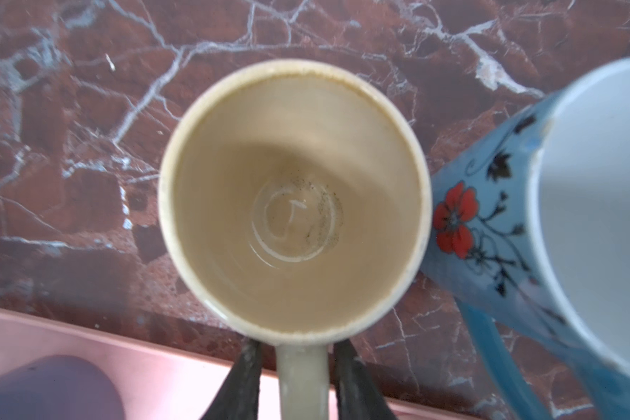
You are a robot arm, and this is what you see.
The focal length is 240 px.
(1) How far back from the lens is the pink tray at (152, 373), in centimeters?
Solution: about 14.6 cm
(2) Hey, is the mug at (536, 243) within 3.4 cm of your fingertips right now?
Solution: no
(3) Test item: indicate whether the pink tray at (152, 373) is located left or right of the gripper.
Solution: left
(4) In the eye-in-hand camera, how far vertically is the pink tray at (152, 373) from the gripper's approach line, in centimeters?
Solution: down: 6.2 cm
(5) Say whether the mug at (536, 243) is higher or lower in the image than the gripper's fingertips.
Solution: higher
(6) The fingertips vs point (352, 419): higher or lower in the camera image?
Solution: higher
